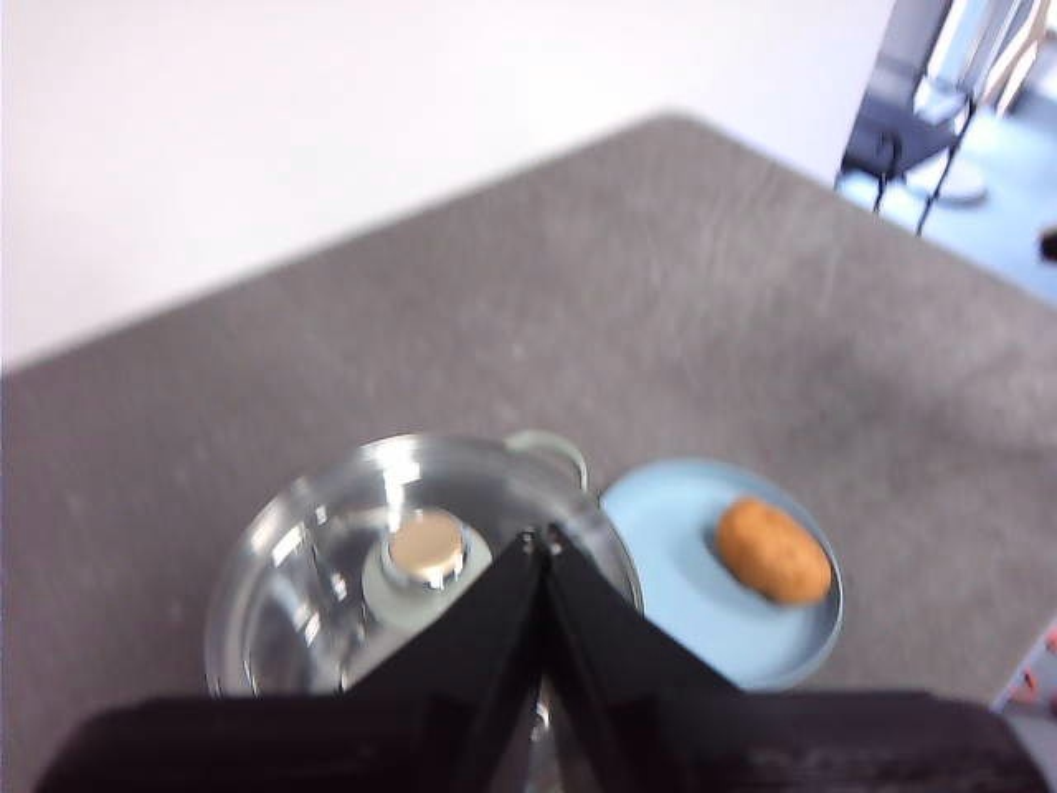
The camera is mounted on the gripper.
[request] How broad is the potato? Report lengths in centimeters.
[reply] It's about 6.6cm across.
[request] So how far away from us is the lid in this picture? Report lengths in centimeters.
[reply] The depth is 47.5cm.
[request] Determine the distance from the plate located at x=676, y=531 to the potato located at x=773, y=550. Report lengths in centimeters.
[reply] I get 9.0cm.
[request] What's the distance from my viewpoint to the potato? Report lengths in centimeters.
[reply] Estimated at 57.0cm.
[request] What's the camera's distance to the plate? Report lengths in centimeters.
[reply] 63.5cm, roughly.
